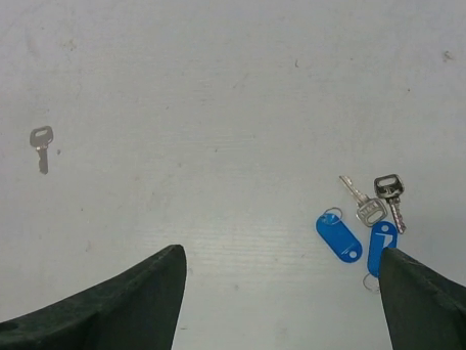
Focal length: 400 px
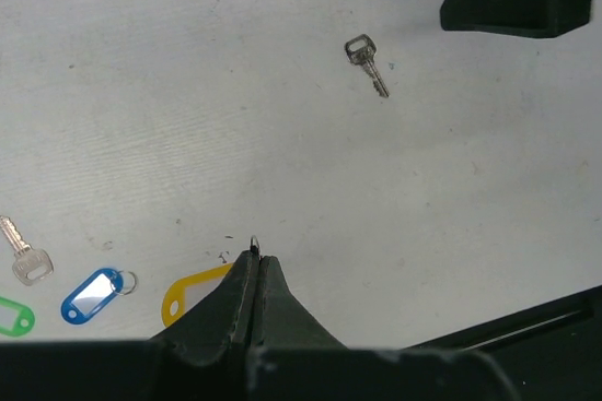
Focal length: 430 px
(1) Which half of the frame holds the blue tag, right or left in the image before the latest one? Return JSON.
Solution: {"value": "right"}
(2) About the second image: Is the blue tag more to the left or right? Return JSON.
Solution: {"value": "left"}
